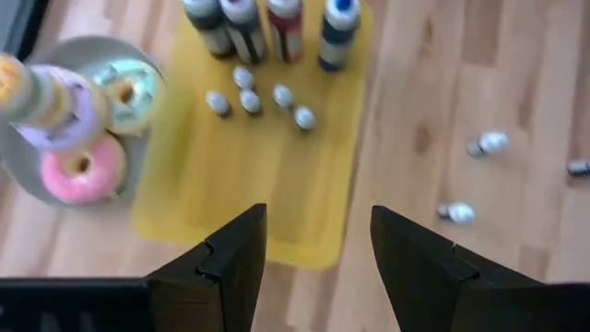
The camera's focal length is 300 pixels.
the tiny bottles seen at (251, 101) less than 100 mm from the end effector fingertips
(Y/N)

N.

